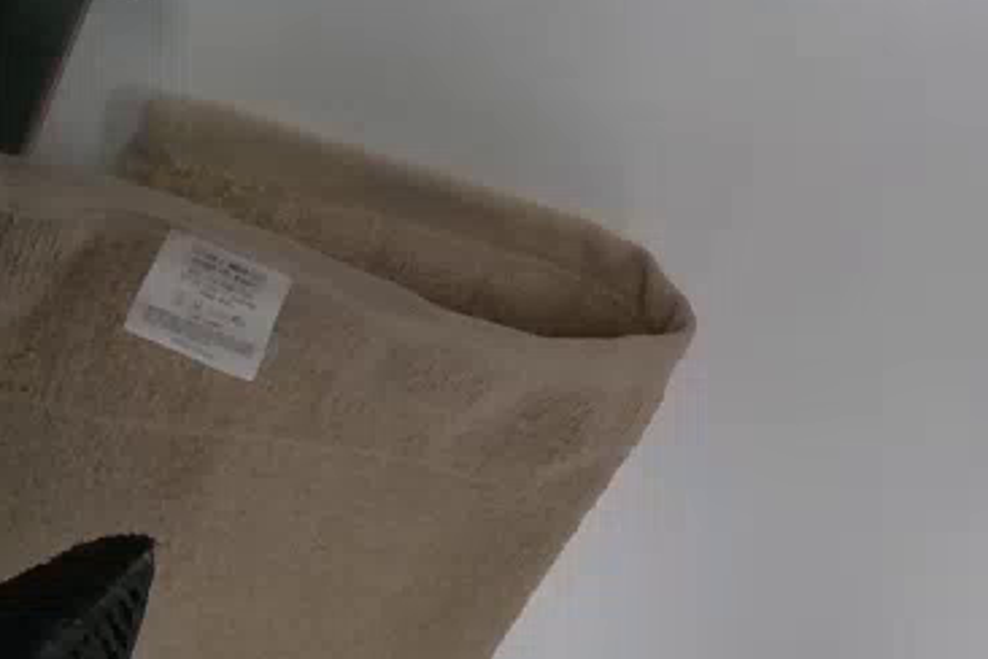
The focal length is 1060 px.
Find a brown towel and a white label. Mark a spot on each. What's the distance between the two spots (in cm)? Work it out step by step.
Brown towel: at (360, 509), depth ≈ 29.0 cm
White label: at (211, 301), depth ≈ 24.2 cm
Offset in the image plane ≈ 6.3 cm
Depth offset = 29.0 - 24.2 = 4.8 cm
Straight-line distance = √(offset in the image plane² + depth offset²) = √(6.3² + 4.8²) = 7.9 cm
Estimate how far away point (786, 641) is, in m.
0.421
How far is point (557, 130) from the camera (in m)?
0.260
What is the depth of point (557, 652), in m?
0.371
